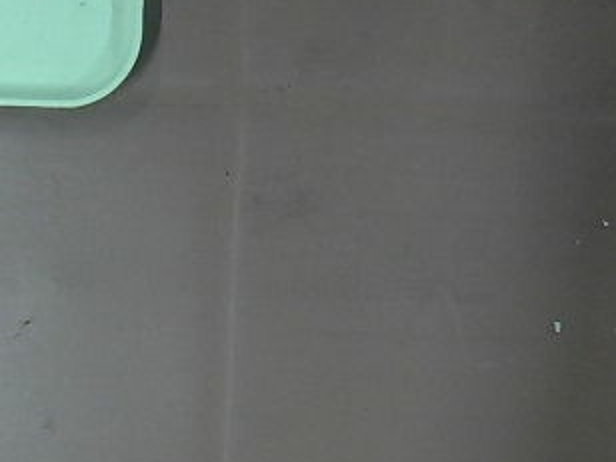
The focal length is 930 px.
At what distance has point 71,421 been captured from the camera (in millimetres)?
436

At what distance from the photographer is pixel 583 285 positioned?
1.491 ft

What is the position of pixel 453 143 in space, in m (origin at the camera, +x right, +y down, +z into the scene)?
(0.065, -0.039, 0.439)

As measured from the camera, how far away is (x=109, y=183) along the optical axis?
1.390ft

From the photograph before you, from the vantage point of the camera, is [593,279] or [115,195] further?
[593,279]

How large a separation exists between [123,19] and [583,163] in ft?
0.715

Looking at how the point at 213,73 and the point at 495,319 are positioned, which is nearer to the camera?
the point at 213,73

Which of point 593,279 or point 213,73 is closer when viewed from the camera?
point 213,73

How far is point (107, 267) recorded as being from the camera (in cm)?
42.8

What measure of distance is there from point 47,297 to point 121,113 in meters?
0.093

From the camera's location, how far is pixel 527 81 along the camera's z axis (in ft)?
1.440

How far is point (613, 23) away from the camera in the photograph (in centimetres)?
44.0

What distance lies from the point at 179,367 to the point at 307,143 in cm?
12.1

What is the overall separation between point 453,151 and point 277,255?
0.304 feet

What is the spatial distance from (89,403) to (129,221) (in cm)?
9.1

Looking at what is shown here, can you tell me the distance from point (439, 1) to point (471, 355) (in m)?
0.163

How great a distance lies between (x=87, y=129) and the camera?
419mm

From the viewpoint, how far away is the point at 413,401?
0.453 metres

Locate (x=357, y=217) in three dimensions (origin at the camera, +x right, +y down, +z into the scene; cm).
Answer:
(2.2, -0.6, 43.8)

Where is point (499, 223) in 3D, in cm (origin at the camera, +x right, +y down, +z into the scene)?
(8.7, -0.3, 44.6)

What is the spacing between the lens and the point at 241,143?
0.428 meters
